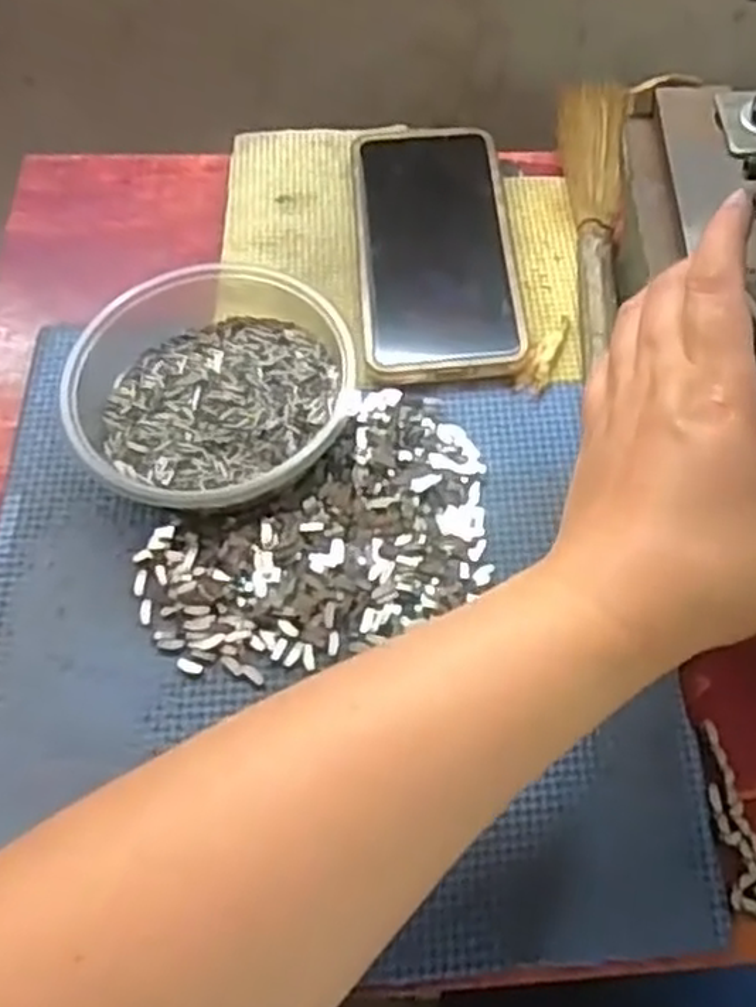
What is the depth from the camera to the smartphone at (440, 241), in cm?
46.5
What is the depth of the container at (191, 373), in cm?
39.8
